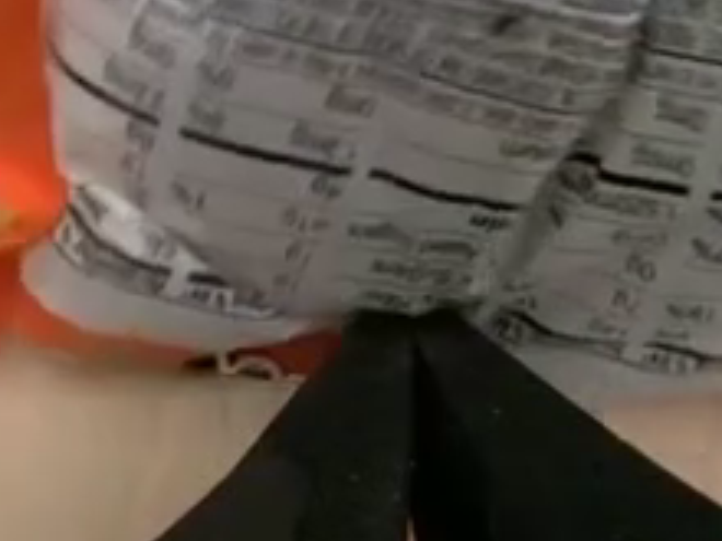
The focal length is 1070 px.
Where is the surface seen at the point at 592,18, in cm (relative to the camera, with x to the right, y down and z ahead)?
(1.8, -2.0, 8.4)

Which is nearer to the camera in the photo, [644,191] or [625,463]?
[625,463]

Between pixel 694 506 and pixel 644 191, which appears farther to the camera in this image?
pixel 644 191

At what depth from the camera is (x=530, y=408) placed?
8.3 cm

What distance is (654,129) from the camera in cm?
9.4

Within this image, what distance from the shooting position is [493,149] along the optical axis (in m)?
0.094

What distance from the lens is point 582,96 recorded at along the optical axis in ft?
0.297

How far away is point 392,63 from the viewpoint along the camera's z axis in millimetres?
86

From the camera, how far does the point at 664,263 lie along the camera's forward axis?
10.4 centimetres

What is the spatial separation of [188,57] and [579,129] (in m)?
0.034

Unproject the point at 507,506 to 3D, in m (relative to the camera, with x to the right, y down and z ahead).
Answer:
(0.009, 0.015, 0.070)

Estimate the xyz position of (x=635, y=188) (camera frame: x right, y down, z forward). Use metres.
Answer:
(0.025, -0.008, 0.098)

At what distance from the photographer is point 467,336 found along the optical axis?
9.7cm

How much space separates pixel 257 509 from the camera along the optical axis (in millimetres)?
66

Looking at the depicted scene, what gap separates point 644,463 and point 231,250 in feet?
0.143

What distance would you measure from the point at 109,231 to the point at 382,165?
2.7cm

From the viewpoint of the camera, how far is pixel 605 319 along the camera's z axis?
108 mm

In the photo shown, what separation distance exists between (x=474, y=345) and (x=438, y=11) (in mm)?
30
